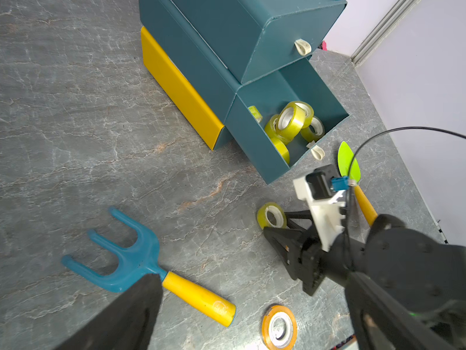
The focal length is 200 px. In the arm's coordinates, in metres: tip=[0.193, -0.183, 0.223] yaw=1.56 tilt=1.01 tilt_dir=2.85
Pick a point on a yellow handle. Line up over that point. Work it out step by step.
Yellow handle: at (199, 298)
Going straight down, the gripper lands at: (189, 283)
Offset right in the image ≈ 0.013 m
Offset up in the image ≈ -0.016 m
Image right, in the arm's axes = (cos(yaw), sin(yaw)) = (cos(1.56), sin(1.56)) = (0.011, 1.000)
Image up, in the arm's axes = (-sin(yaw), cos(yaw)) = (-1.000, 0.011)
Move = offset right × image right + offset up × image up = 0.013 × (0.011, 1.000) + (-0.016) × (-1.000, 0.011) = (0.016, 0.013) m
Goal = tip + move = (0.193, -0.183) + (0.016, 0.013) = (0.209, -0.170) m
Distance to move = √(0.016² + 0.013²) = 0.021 m
Lined up before the move (within 0.02 m)? 0.021 ≥ 0.02, so no
